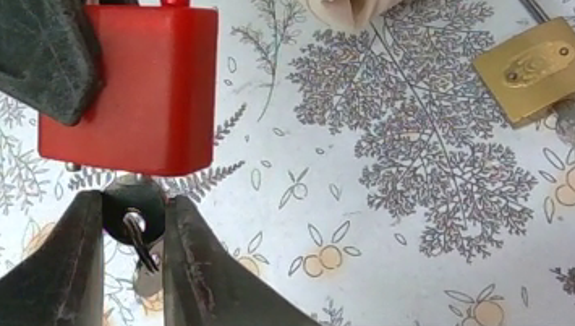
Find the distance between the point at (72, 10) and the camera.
About 119 millimeters.
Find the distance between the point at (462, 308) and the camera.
About 281 millimeters.
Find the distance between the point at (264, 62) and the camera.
About 335 millimeters.
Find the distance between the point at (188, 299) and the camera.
About 90 millimeters.
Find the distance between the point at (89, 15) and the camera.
About 122 millimeters.
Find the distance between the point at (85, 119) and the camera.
About 126 millimeters.
